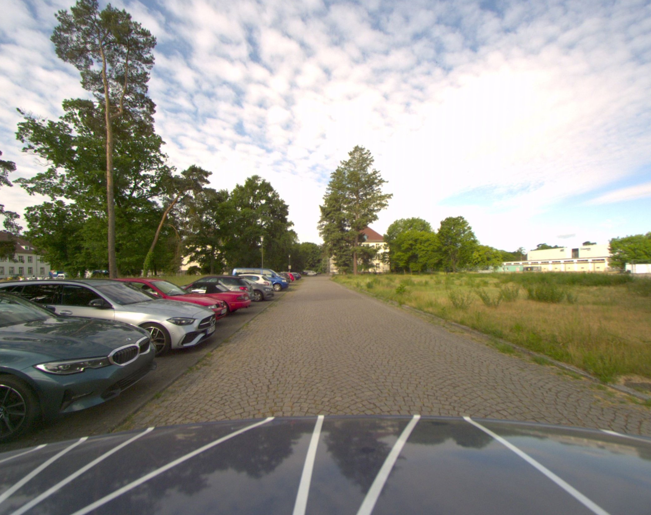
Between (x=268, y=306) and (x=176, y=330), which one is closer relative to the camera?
(x=176, y=330)

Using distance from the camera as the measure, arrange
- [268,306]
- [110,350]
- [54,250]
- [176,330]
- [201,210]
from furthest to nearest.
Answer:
[54,250] → [201,210] → [268,306] → [176,330] → [110,350]

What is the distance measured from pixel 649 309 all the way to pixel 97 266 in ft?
266

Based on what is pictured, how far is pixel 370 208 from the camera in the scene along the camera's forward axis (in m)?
69.7

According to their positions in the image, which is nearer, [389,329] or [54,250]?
[389,329]

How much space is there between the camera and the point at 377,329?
781 centimetres

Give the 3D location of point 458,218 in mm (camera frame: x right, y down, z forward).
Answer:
(25079, -7296, 54240)

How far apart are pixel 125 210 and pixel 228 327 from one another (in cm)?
4428

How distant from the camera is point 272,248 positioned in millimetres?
73180

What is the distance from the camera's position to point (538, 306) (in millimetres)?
11041

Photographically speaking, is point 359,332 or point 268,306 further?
point 268,306

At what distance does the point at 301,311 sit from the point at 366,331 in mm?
4795

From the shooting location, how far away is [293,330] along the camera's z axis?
310 inches

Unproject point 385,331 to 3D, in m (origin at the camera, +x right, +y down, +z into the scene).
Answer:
(1.64, 2.02, 7.67)

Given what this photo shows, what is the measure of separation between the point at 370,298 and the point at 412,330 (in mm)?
9488

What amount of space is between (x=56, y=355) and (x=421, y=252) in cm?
6630

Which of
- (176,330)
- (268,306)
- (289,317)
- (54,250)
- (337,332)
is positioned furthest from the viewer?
(54,250)

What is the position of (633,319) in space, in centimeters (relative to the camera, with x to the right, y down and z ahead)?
(866, 175, 800)

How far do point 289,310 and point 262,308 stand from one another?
1710 mm

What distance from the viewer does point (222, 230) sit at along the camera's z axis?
60566 mm

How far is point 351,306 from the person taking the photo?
42.2 ft

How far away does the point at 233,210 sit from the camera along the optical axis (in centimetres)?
6228

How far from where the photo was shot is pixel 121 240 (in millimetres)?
42201
